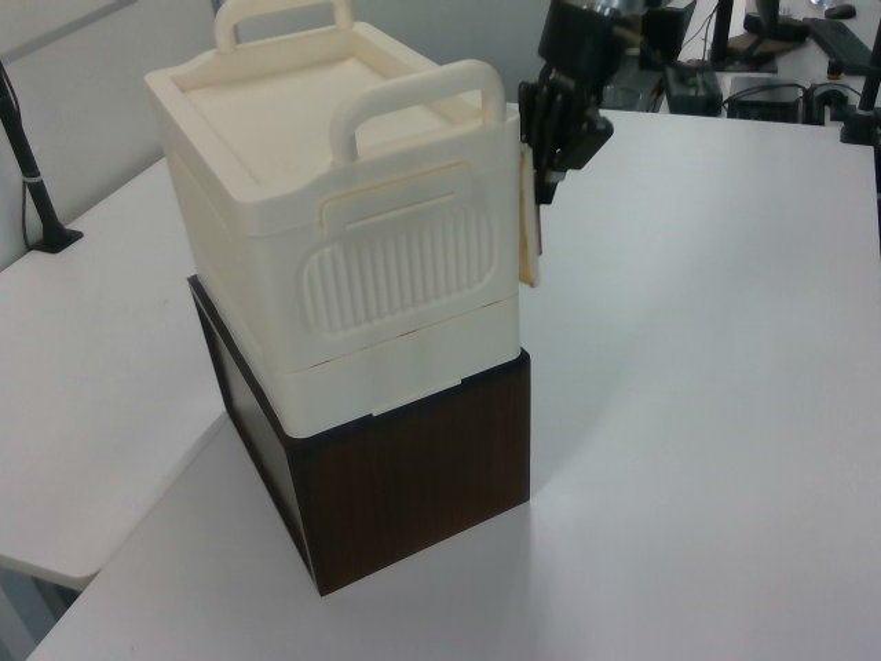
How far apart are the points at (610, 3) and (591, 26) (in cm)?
2.4
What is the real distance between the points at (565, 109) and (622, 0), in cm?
10.2
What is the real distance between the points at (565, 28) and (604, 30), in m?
0.034
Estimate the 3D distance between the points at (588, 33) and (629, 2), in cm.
4.0
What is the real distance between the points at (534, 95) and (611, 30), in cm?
10.3
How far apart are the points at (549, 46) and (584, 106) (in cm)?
6.0
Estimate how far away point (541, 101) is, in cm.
77.0
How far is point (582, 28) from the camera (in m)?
0.703
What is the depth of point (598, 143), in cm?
73.5
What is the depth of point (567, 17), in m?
0.706
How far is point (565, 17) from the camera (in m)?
0.708
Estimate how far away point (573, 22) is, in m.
0.704
